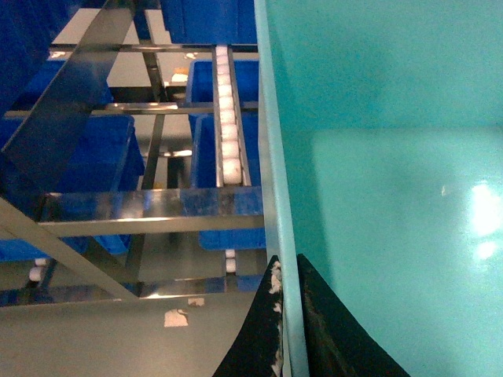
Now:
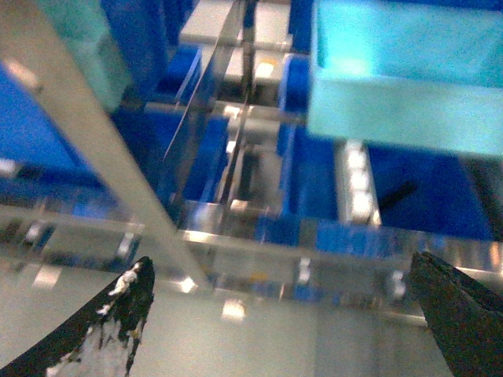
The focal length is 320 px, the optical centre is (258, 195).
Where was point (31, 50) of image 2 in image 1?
out of view
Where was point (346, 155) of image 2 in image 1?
[223, 128]
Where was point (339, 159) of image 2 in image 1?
[217, 132]
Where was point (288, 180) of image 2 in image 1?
[199, 172]
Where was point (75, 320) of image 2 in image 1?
on the gripper
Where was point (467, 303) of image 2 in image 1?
on the gripper
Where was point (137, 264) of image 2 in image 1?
on the gripper
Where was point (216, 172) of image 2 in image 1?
[124, 175]
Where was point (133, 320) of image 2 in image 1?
on the gripper
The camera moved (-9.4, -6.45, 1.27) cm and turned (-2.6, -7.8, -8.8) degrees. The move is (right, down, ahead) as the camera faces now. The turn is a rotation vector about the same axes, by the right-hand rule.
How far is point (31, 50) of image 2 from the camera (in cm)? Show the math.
Match in image 1: out of view, so can't triangulate
Estimated depth ~ 14.3 cm
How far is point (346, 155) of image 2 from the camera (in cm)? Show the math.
Match in image 1: (223, 128)
Lens distortion: small
With the camera's turn undone = (223, 128) rotated by (2.6, 7.8, 8.8) degrees = (278, 112)
Parallax in x = 278 - 346 = -68 px
Pixels from centre = 278 - 258 = 20 px
Depth = (focal length * move right - pixels from centre * move ahead) / parallax = (320 * (-9.4) - 20 * 1.27) / (-68) = (-3008 - 25.4) / (-68) = -3033.4 / (-68) = 44.6 cm
